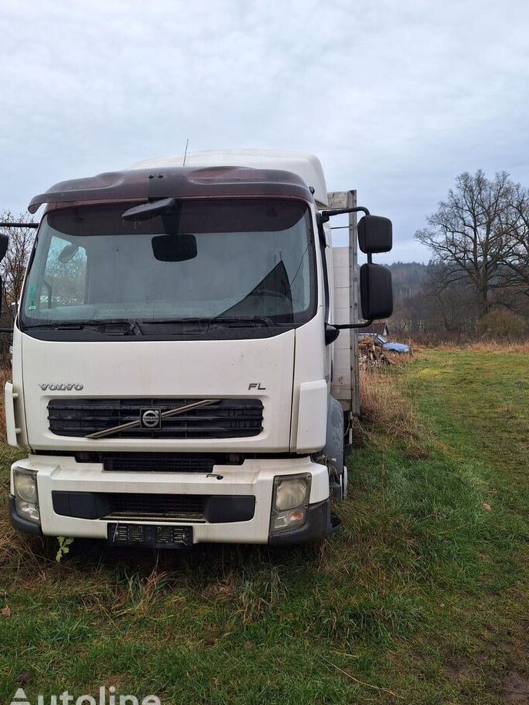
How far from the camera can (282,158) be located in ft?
15.3

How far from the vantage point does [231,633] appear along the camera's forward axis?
3039 millimetres

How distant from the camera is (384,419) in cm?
786

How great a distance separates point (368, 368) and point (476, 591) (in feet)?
45.0

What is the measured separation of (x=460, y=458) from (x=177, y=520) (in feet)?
15.2

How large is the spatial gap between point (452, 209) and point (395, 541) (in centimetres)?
4112

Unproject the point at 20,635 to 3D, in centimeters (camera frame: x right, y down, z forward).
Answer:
(-136, 158, 301)

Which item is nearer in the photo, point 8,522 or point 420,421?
point 8,522

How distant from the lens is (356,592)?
3390mm

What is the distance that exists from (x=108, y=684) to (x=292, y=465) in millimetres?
1483

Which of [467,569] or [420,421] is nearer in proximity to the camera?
[467,569]

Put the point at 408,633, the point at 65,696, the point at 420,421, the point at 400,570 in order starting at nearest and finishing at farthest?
the point at 65,696 → the point at 408,633 → the point at 400,570 → the point at 420,421

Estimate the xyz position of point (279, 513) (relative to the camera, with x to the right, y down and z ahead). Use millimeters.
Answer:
(89, 976, 3258)

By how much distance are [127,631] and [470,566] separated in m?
2.42

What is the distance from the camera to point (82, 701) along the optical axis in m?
2.55

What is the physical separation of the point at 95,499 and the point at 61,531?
0.33 metres

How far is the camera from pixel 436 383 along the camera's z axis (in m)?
14.4

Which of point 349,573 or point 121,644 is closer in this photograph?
point 121,644

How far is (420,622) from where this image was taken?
320cm

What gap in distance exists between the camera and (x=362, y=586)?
346 cm

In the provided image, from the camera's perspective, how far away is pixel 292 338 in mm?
3232

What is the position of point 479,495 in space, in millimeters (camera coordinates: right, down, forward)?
(2150, 1429, 5356)

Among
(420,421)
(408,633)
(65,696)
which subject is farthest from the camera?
(420,421)
